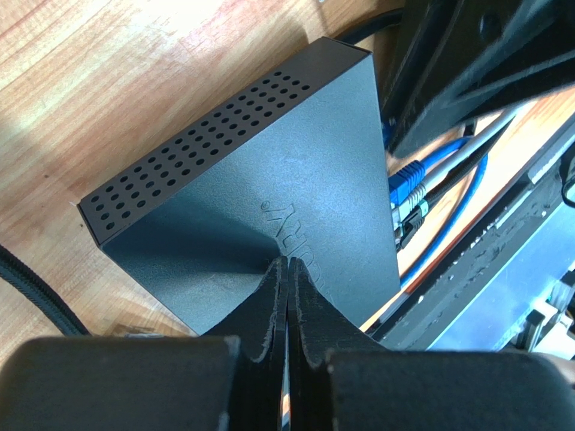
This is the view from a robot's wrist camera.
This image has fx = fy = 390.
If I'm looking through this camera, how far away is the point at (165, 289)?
about 12.1cm
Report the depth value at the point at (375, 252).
about 19.0cm
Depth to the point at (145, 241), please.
about 10.8cm
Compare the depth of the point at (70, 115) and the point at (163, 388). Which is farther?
the point at (70, 115)
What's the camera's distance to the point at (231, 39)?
about 12.6cm
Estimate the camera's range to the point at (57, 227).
about 12.4cm
